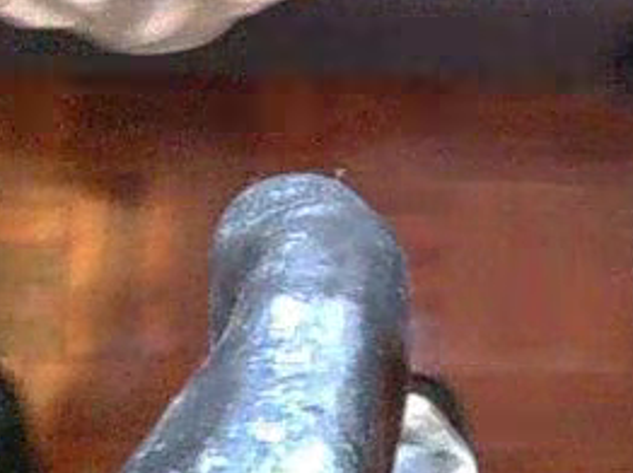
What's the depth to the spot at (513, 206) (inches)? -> 26.5 inches.
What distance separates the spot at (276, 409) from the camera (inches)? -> 2.5 inches.
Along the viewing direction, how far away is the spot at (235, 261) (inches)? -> 3.4 inches.
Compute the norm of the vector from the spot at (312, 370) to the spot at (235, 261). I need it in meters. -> 0.022 meters.
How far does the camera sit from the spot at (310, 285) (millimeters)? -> 75 millimeters.
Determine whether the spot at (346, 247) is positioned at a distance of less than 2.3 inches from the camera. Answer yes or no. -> No.
